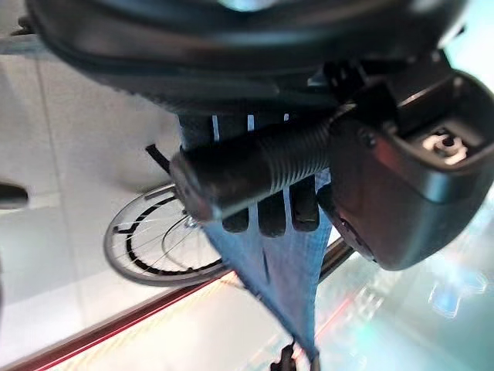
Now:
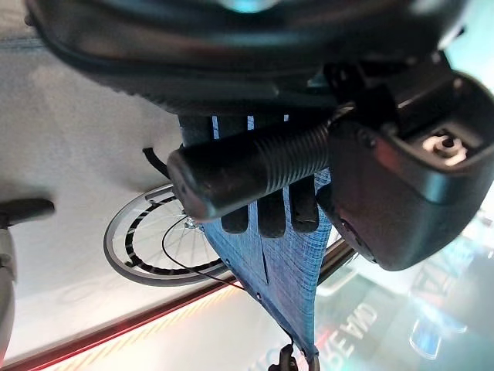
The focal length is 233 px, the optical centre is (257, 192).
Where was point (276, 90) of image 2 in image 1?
on the gripper
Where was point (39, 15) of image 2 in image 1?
on the gripper
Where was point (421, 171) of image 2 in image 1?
on the gripper
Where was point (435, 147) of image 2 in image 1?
on the gripper
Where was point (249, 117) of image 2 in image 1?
on the gripper
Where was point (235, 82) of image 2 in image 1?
on the gripper
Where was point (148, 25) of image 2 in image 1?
on the gripper
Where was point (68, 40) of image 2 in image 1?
on the gripper
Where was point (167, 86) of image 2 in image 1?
on the gripper
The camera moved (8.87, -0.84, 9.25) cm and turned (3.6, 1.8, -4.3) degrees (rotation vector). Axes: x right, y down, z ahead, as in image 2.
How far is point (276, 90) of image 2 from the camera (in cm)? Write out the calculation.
Match in image 1: it moves with the camera, so can't triangulate
Depth ≈ 6.1 cm
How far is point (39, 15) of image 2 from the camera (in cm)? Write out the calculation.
Match in image 1: it moves with the camera, so can't triangulate
Depth ≈ 4.0 cm
